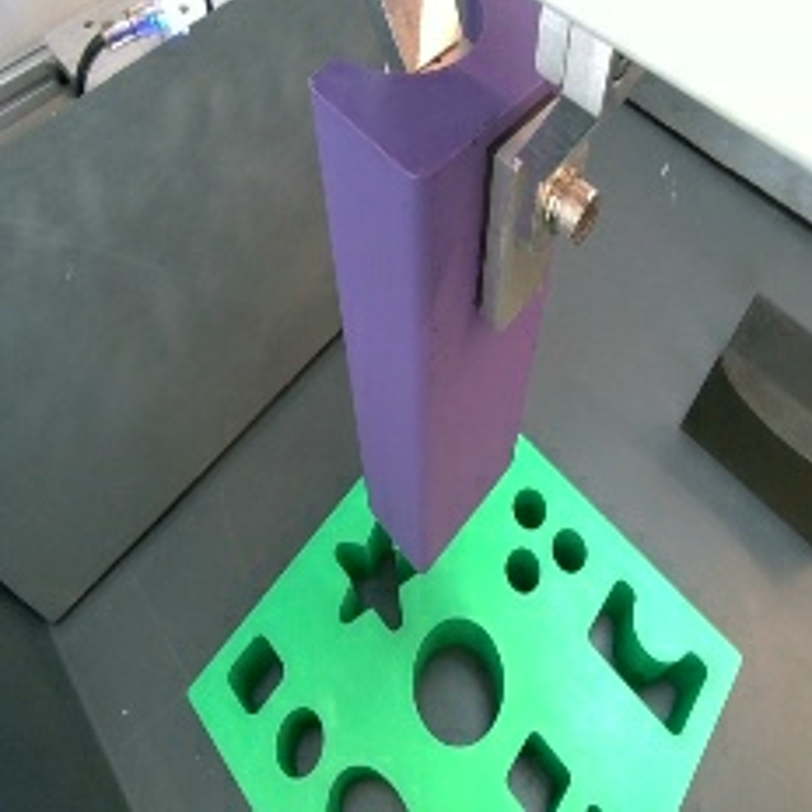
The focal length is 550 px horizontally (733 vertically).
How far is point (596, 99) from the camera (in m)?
0.10
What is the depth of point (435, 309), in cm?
13.7
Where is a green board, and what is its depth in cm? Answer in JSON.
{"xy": [684, 729], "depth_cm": 30.2}
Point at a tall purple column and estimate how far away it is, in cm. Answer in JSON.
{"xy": [428, 302], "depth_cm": 13.4}
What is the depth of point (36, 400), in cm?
32.4
